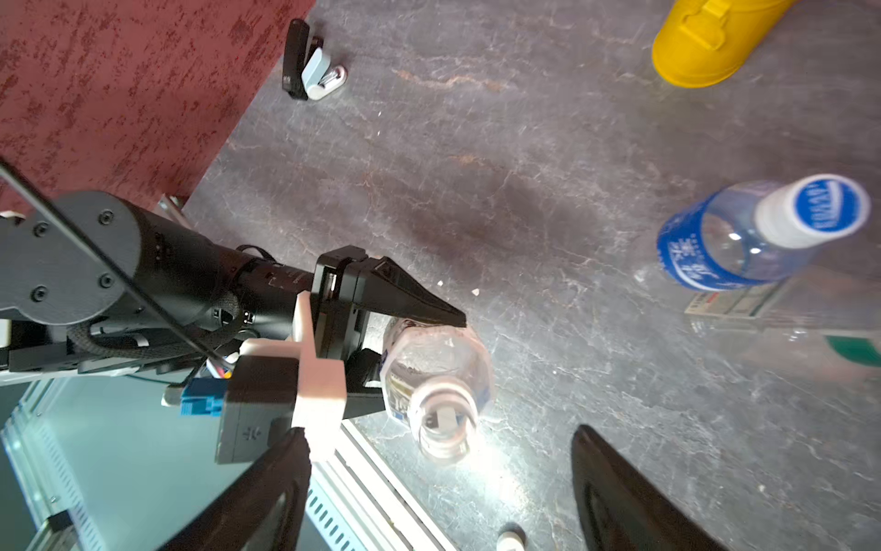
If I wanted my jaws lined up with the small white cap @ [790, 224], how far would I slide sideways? 17.4 cm right
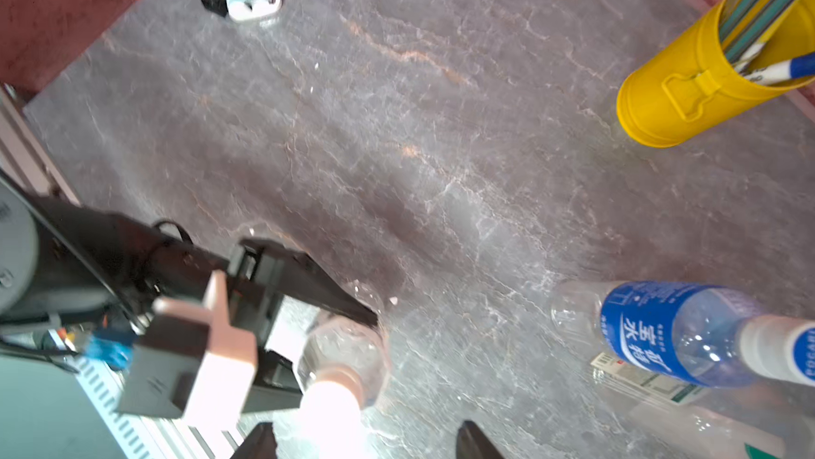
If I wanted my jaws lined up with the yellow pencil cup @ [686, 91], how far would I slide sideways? 29.2 cm right
